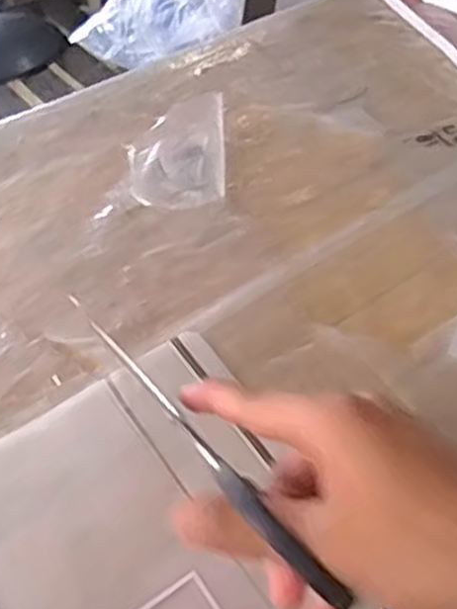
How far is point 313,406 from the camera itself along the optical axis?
0.307 m

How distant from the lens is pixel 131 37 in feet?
4.680

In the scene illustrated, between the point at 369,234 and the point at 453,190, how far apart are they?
74 mm

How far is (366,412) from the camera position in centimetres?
29.5

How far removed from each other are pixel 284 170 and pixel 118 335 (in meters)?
0.188

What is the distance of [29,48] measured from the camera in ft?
7.268

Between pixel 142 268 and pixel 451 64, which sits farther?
pixel 451 64

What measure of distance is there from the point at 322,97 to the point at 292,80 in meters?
0.034

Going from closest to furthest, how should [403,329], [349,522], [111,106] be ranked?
[349,522] → [403,329] → [111,106]

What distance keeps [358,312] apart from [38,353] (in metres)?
0.188

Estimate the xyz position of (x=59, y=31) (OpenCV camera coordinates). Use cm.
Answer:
(-51.7, -83.8, 227.9)

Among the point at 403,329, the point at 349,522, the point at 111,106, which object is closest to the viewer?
the point at 349,522

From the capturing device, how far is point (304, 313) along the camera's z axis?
470 mm

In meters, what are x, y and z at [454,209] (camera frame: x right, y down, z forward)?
(0.149, -0.064, 0.523)

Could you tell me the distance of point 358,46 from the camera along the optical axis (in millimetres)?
685

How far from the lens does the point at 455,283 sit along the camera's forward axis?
1.591 feet

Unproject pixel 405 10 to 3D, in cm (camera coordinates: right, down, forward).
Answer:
(16.6, -27.6, 71.4)

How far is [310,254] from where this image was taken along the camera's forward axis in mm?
499

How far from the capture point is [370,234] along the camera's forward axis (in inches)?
20.10

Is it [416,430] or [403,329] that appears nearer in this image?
[416,430]

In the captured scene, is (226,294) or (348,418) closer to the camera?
(348,418)

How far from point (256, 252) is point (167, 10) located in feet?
3.528

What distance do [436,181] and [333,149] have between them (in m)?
0.080
